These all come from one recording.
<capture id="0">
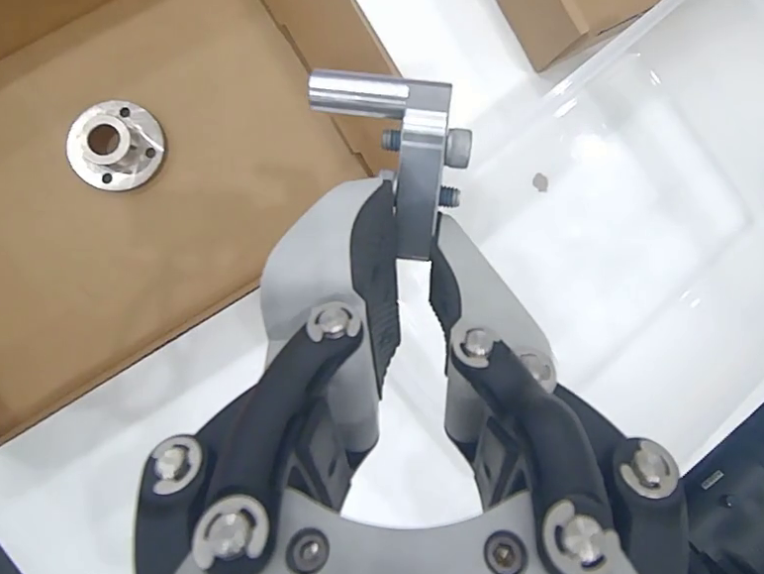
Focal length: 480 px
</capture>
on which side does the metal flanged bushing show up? Left.
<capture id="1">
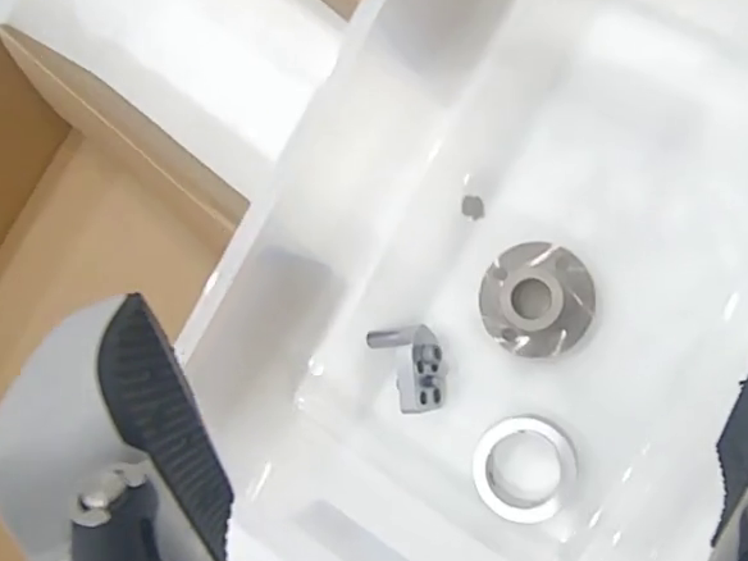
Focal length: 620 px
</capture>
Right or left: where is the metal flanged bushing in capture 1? Right.
